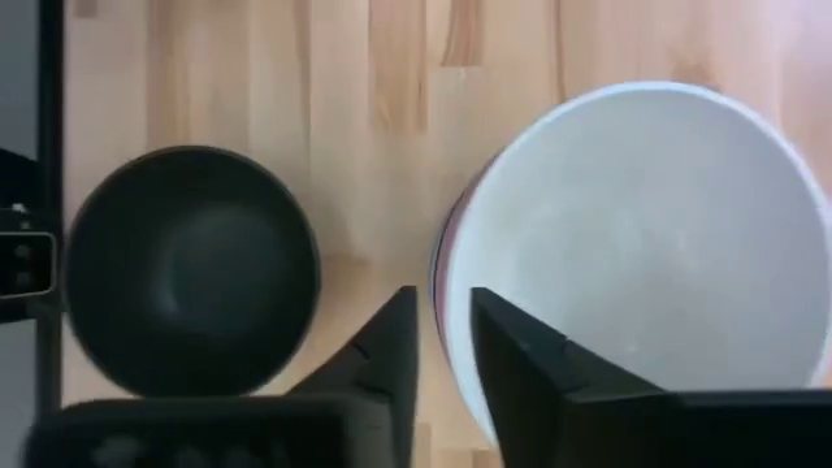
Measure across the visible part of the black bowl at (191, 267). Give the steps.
True size ≈ 14.7 cm
Edges: (64, 271), (319, 271)
Size in the image = 319 - 64 = 255 px
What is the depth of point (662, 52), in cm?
31.2
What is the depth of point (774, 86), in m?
0.311
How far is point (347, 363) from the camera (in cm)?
6.6
